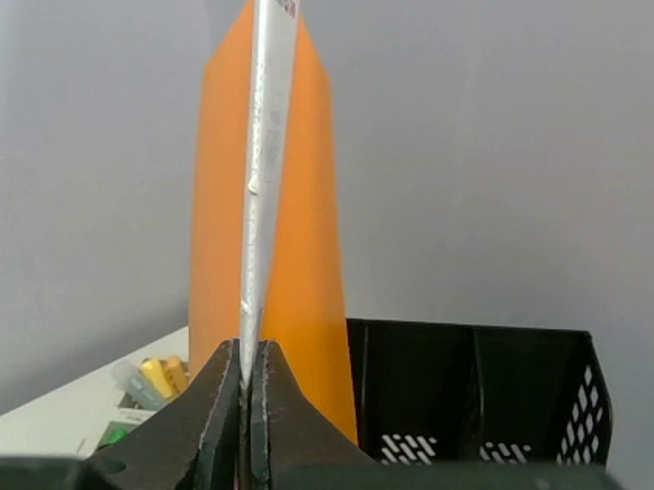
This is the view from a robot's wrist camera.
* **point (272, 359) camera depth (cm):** 13
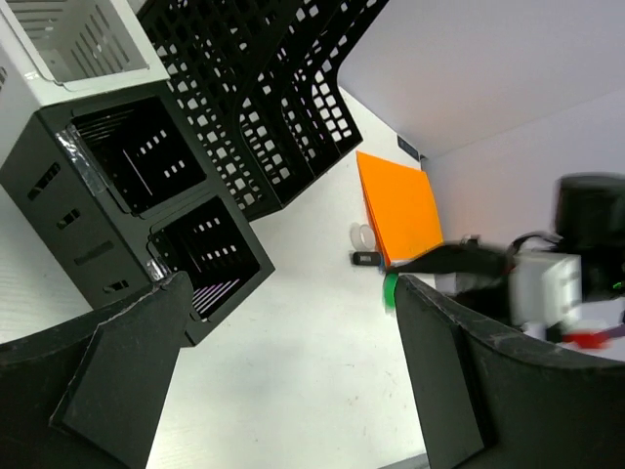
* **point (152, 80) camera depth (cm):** 30
